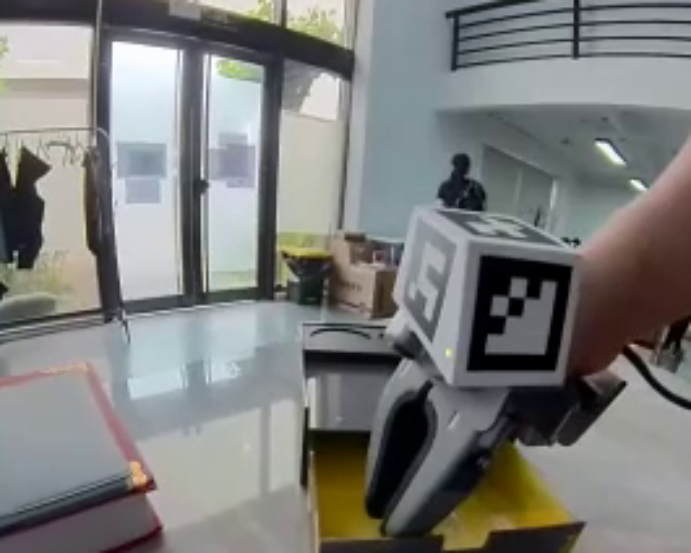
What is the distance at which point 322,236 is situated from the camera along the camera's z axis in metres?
4.46

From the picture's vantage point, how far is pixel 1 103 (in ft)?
7.40

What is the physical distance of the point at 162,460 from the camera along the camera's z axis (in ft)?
1.03

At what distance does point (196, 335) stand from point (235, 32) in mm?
2740

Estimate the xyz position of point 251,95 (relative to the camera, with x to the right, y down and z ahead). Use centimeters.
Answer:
(-85.4, -174.6, 365.0)

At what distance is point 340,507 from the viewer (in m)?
0.27

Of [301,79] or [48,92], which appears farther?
[301,79]

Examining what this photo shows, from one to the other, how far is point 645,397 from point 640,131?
4732 millimetres

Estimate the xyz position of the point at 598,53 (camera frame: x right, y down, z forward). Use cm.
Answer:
(243.6, -227.8, 343.1)

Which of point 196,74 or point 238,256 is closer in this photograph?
point 196,74

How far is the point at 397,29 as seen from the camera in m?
4.21

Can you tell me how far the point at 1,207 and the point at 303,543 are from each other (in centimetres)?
289.5

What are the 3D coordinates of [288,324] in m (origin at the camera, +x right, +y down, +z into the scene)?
(-0.502, 0.414, 3.392)

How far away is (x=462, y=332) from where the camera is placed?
0.535 ft

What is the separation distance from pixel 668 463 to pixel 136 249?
357.6 centimetres

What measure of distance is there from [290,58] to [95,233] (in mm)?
2561

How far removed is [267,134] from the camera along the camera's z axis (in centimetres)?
378.4

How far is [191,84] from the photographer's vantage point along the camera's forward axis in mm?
3251

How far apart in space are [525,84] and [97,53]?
153.63 inches

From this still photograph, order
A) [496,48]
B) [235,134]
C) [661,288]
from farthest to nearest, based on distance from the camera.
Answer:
1. [496,48]
2. [235,134]
3. [661,288]

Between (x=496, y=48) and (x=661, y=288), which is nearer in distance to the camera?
(x=661, y=288)

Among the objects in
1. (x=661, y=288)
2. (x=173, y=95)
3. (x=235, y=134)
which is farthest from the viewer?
(x=235, y=134)

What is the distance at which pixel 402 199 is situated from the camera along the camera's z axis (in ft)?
15.35
